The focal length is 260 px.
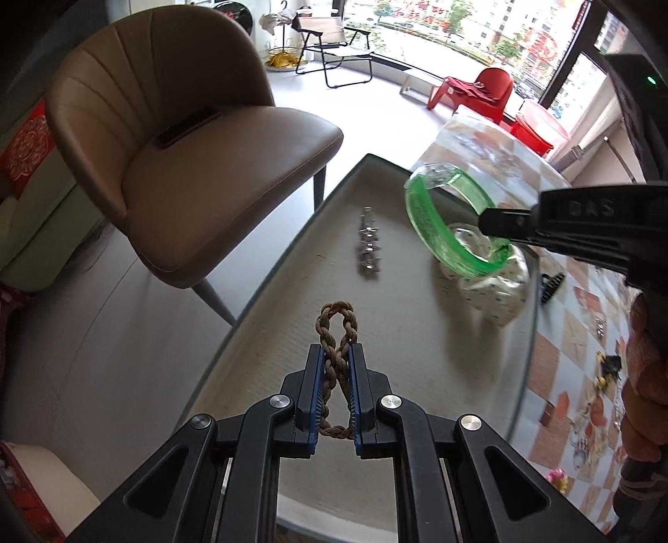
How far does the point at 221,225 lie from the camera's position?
1.186 ft

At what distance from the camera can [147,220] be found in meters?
0.35

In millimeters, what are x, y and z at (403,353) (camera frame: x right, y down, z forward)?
(50, 51, 184)

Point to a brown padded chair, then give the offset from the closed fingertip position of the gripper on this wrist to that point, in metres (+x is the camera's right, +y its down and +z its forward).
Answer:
[179,138], offset (-0.360, -0.372, 0.307)

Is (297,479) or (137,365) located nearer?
(297,479)

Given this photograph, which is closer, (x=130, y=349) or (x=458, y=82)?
(x=130, y=349)

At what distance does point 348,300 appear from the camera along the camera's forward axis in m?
0.20

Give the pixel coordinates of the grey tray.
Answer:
[292,267]

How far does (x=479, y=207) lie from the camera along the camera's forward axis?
0.510ft

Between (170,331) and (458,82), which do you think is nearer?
(170,331)

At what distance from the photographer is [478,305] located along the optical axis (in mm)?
180

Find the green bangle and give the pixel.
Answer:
[434,238]

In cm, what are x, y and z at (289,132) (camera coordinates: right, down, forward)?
(-9.9, -32.3, 46.8)

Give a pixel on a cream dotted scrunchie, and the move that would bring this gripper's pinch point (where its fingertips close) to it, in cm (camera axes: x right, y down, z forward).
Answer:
(497, 288), offset (12.2, -3.3, 3.9)

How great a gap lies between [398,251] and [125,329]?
3.090 ft

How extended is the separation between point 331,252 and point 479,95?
165.0 cm

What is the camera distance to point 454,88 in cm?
109.9

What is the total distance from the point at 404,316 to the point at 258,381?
0.12 metres

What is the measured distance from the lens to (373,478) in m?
0.14

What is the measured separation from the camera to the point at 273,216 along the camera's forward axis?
2.981 feet

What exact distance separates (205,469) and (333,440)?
0.12 meters
